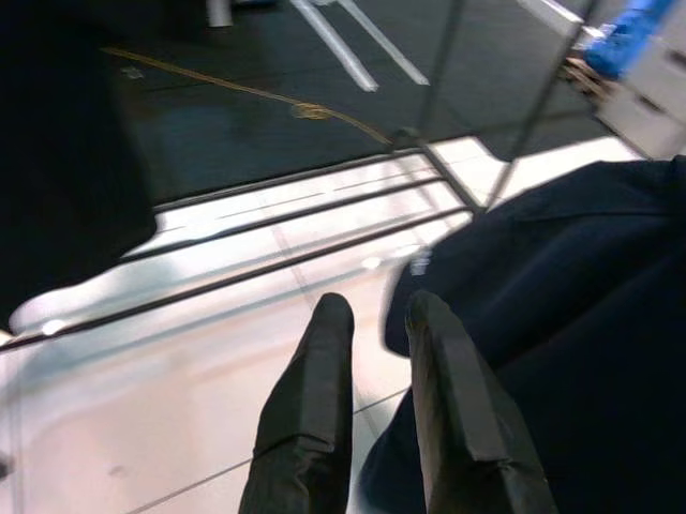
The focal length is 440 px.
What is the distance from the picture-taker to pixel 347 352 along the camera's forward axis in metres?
0.081

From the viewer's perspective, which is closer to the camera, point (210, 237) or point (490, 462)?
point (490, 462)

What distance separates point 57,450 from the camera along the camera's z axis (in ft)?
2.223

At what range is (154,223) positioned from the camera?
643 millimetres

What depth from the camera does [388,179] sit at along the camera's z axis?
3.724 feet

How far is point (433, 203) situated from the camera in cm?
110.8

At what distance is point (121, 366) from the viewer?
0.767m

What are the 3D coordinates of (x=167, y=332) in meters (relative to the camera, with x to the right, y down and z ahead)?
(-0.339, 0.147, 0.812)

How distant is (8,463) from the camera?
659 mm

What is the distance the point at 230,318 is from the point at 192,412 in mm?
184

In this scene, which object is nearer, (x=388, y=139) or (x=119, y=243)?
(x=119, y=243)

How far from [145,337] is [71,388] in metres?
0.138

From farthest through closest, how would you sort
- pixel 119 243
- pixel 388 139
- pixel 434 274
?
pixel 388 139 > pixel 119 243 > pixel 434 274

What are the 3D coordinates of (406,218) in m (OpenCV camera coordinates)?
(0.143, -0.087, 1.061)

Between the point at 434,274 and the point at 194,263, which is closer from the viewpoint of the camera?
the point at 434,274

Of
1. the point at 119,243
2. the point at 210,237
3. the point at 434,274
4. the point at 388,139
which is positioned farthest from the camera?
the point at 388,139

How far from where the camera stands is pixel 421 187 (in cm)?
113.3

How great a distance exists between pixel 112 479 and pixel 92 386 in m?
0.162

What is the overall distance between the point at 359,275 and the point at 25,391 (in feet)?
2.082

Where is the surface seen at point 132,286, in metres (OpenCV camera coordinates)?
(-0.427, 0.064, 0.854)

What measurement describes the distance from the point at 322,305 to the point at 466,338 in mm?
34

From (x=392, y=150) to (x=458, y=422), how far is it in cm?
115.1

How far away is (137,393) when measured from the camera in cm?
74.4
